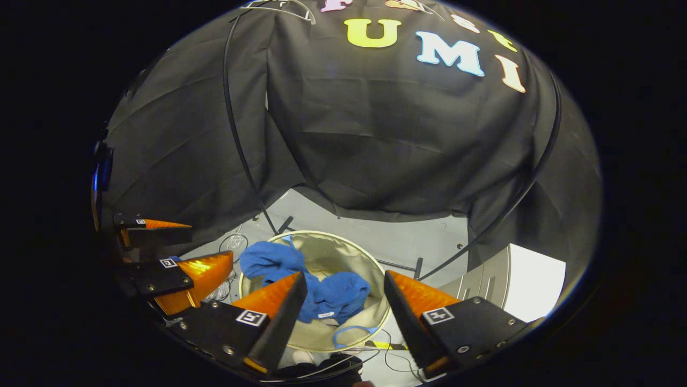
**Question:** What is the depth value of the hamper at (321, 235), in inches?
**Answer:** 23.1

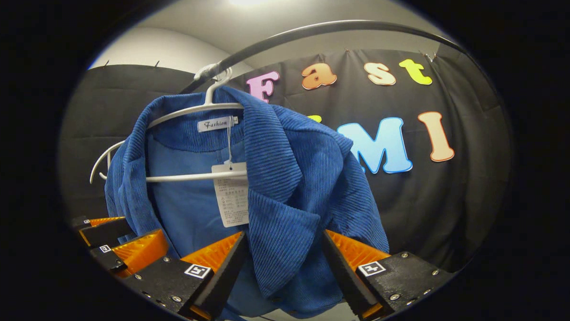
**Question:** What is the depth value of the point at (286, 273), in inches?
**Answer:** 5.1

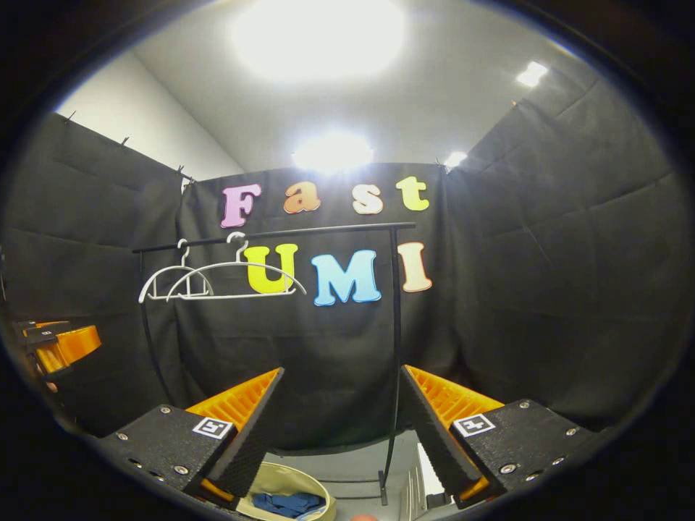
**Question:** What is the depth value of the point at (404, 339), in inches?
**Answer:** 44.4

